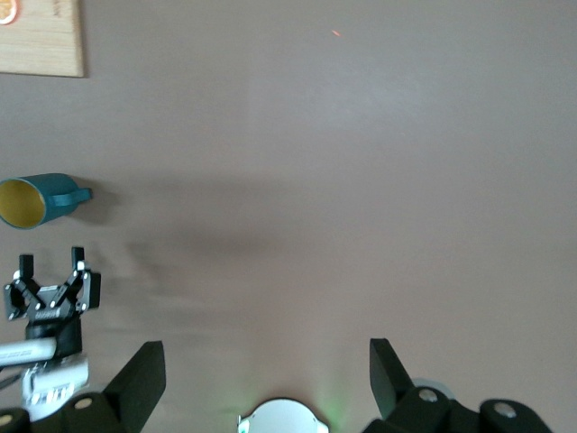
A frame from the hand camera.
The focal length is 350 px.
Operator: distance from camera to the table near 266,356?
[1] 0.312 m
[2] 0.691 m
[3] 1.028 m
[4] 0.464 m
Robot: [2]
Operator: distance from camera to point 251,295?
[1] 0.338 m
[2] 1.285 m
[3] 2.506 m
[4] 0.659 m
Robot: [4]
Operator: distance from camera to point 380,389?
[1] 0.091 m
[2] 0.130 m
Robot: [2]
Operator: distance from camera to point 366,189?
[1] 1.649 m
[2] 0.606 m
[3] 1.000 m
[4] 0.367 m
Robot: [2]
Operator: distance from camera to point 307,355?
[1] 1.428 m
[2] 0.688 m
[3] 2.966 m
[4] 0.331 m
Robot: [2]
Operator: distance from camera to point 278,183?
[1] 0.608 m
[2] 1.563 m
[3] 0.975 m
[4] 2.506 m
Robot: [1]
